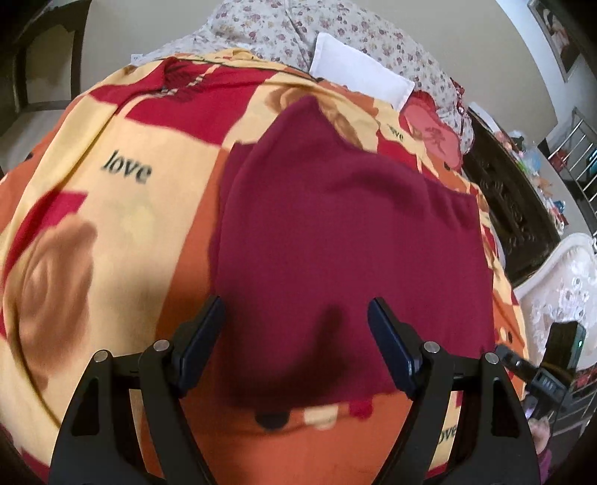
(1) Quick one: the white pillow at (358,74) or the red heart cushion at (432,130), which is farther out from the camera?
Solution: The red heart cushion.
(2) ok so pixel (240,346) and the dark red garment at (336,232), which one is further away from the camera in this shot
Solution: The dark red garment at (336,232).
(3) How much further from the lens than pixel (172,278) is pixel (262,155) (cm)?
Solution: Approximately 2.3 cm.
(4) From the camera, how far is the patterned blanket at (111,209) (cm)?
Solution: Approximately 13.4 cm.
